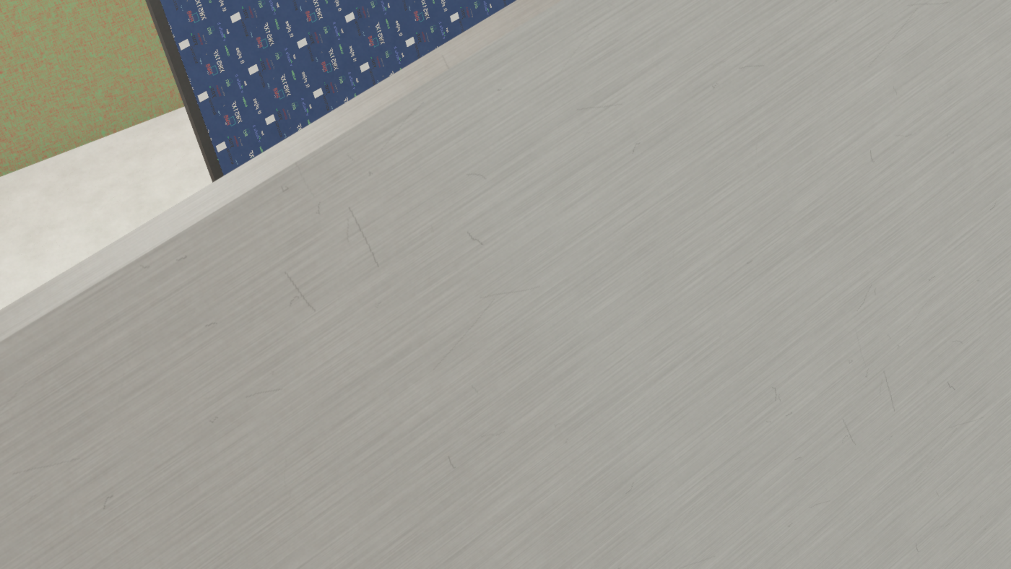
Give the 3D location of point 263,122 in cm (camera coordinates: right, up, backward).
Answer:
(-21.0, 14.1, -160.5)

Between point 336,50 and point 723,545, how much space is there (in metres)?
0.715

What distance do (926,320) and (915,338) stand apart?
1.3 cm

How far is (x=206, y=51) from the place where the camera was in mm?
1545

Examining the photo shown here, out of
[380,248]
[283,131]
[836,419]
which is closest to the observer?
[380,248]

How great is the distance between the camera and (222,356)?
78.5cm

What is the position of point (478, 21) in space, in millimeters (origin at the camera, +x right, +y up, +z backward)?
(-25, 243, -1706)

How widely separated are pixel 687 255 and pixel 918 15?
19.4 cm

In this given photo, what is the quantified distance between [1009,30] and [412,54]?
28.08 inches

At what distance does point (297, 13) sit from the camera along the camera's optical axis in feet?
5.198

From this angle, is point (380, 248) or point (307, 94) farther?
point (307, 94)

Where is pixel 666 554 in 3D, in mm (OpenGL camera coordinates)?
(90, -151, -1036)

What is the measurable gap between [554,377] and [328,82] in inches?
30.02

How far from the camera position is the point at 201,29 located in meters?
1.533

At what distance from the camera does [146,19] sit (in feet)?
12.967

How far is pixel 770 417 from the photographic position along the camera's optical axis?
1.053 metres

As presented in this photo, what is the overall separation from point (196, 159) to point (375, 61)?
229.7cm

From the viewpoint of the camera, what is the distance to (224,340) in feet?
2.570

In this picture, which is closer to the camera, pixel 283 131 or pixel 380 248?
pixel 380 248

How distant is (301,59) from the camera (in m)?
1.604

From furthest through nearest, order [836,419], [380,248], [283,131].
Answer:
1. [283,131]
2. [836,419]
3. [380,248]

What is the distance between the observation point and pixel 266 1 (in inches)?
61.48
